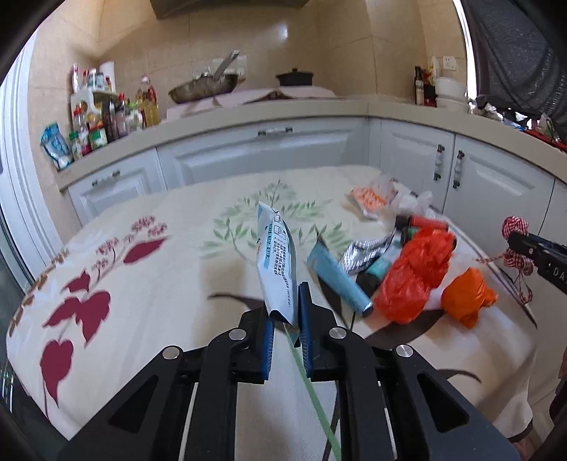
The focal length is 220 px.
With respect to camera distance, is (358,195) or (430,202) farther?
(358,195)

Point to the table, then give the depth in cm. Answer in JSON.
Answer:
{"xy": [160, 284], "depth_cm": 20.7}

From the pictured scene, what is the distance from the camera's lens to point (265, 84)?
1023mm

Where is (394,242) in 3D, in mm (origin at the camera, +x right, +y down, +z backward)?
(126, 5, -231)

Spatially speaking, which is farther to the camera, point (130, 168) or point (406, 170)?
point (406, 170)

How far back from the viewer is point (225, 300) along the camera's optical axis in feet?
0.612

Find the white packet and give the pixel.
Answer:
(278,262)

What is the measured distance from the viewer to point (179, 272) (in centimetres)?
22.3

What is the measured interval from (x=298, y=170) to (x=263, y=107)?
298 millimetres

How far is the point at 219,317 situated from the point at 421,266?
0.565 feet

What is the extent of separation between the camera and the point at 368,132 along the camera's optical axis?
794 millimetres

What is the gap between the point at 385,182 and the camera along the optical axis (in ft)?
0.930

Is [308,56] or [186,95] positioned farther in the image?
[308,56]

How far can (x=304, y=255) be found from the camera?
231mm

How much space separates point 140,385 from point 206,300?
14.6 cm

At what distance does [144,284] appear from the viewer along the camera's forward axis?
0.207 metres

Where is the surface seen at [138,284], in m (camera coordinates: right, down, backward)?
(-0.174, 0.054, -0.209)

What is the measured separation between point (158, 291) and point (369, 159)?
3.018 feet

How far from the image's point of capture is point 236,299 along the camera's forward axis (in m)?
0.186
